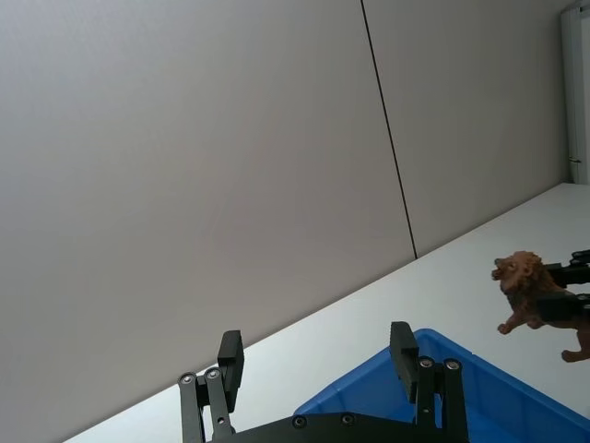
Q: Give an estimate of the distance between the spot at (311, 146) and the spot at (565, 413).
Options: 76.4 centimeters | 135.4 centimeters | 43.1 centimeters | 240.1 centimeters
A: 43.1 centimeters
Q: Which object lies further away from the lens, the spot at (311, 146) or the spot at (421, 375)?
Options: the spot at (311, 146) | the spot at (421, 375)
A: the spot at (311, 146)
Q: What distance separates the spot at (508, 411) from the camera?
Options: 31.8 centimeters | 8.4 centimeters | 20.4 centimeters | 13.1 centimeters
A: 31.8 centimeters
Q: Tell which is farther away: the spot at (317, 374) or the spot at (554, 179).
Options: the spot at (317, 374) | the spot at (554, 179)
A: the spot at (554, 179)
Q: Please report the distance between the lens and the spot at (565, 413).
Options: 9.9 centimeters | 16.4 centimeters | 27.1 centimeters
A: 27.1 centimeters
Q: What's the distance from my viewpoint to the spot at (534, 186)?
Options: 38.2 centimeters | 156.8 centimeters | 77.4 centimeters
A: 77.4 centimeters
Q: Taking depth into account, what's the distance between the spot at (421, 375) and the spot at (317, 374)?
Options: 14.9 centimeters | 9.6 centimeters | 23.1 centimeters | 35.8 centimeters
A: 35.8 centimeters
Q: Could you tell me how far apart the spot at (534, 186) and the spot at (508, 411) really are?
Options: 60.6 centimeters | 93.3 centimeters | 39.3 centimeters | 25.5 centimeters
A: 60.6 centimeters
